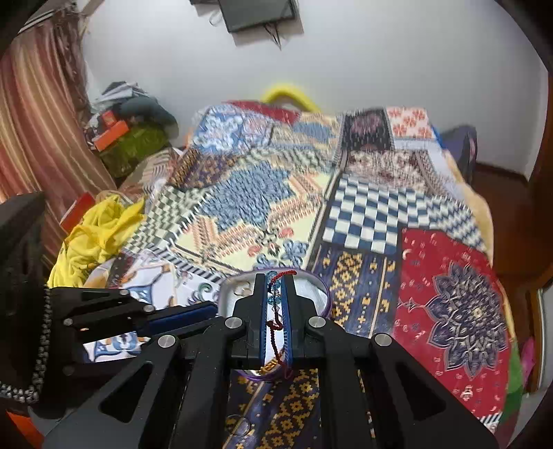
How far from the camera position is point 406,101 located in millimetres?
882

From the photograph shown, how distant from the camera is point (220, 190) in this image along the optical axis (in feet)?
1.002

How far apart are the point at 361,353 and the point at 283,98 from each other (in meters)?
1.338

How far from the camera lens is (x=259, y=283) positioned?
0.357ft

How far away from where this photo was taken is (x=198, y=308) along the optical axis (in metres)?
0.140

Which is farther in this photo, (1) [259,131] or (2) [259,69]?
(2) [259,69]

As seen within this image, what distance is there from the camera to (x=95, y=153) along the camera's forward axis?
48.30 inches

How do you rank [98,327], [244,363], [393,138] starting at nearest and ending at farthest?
1. [244,363]
2. [98,327]
3. [393,138]

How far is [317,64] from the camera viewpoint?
90.8 centimetres

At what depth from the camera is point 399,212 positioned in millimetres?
229

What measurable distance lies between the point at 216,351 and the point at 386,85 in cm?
134.5

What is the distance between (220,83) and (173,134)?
63.5 centimetres

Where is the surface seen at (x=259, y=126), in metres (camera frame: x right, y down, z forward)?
(-0.027, -0.255, 0.493)

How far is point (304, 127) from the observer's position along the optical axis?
55.7 centimetres

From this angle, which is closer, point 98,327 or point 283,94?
point 98,327

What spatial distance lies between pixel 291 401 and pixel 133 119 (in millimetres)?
1713

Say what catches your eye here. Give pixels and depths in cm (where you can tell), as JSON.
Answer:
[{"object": "dark flat screen", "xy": [259, 13]}, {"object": "patchwork-print bedspread", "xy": [363, 214], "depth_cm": 22.7}, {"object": "striped curtain", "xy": [37, 114]}]

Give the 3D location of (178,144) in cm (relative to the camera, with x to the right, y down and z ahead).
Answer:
(-77.5, -71.3, 159.5)
